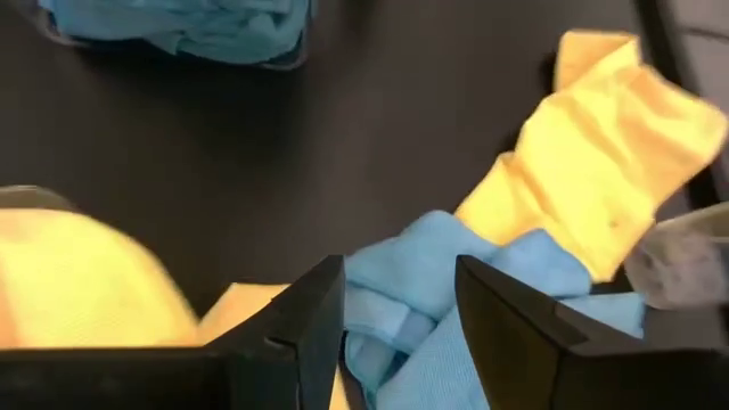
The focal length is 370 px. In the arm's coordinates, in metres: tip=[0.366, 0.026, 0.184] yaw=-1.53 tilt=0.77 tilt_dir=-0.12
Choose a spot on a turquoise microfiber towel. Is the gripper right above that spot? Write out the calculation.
Turquoise microfiber towel: pixel (406, 349)
Going straight down, the gripper lands at: (347, 321)
Gap right in the image ≈ 0.040 m
Gap up in the image ≈ -0.018 m
Image right, in the arm's axes = (cos(yaw), sin(yaw)) = (cos(-1.53), sin(-1.53)) = (0.041, -0.999)
Image up, in the arm's axes = (-sin(yaw), cos(yaw)) = (0.999, 0.041)
Move = gap right × image right + gap up × image up = 0.040 × (0.041, -0.999) + (-0.018) × (0.999, 0.041) = (-0.016, -0.041) m
New position = tip + move = (0.366, 0.026) + (-0.016, -0.041) = (0.350, -0.015) m
Length of the move = √((-0.016)² + (-0.041)²) = 0.044 m
Lined up (within 0.02 m)? 0.044 ≥ 0.02, so no
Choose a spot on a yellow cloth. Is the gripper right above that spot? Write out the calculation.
Yellow cloth: pixel (621, 136)
Going straight down, the gripper lands at: (347, 321)
Gap right in the image ≈ 0.281 m
Gap up in the image ≈ 0.188 m
Image right, in the arm's axes = (cos(yaw), sin(yaw)) = (cos(-1.53), sin(-1.53)) = (0.041, -0.999)
Image up, in the arm's axes = (-sin(yaw), cos(yaw)) = (0.999, 0.041)
Move = gap right × image right + gap up × image up = 0.281 × (0.041, -0.999) + 0.188 × (0.999, 0.041) = (0.199, -0.273) m
New position = tip + move = (0.366, 0.026) + (0.199, -0.273) = (0.565, -0.247) m
Length of the move = √(0.199² + (-0.273)²) = 0.338 m
Lined up (within 0.02 m)? 0.338 ≥ 0.02, so no
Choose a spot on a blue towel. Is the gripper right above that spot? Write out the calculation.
Blue towel: pixel (239, 32)
Going straight down, the gripper lands at: (347, 321)
Gap right in the image ≈ -0.094 m
Gap up in the image ≈ 0.216 m
Image right, in the arm's axes = (cos(yaw), sin(yaw)) = (cos(-1.53), sin(-1.53)) = (0.041, -0.999)
Image up, in the arm's axes = (-sin(yaw), cos(yaw)) = (0.999, 0.041)
Move = gap right × image right + gap up × image up = -0.094 × (0.041, -0.999) + 0.216 × (0.999, 0.041) = (0.212, 0.103) m
New position = tip + move = (0.366, 0.026) + (0.212, 0.103) = (0.578, 0.129) m
Length of the move = √(0.212² + 0.103²) = 0.236 m
Lined up (within 0.02 m)? 0.236 ≥ 0.02, so no
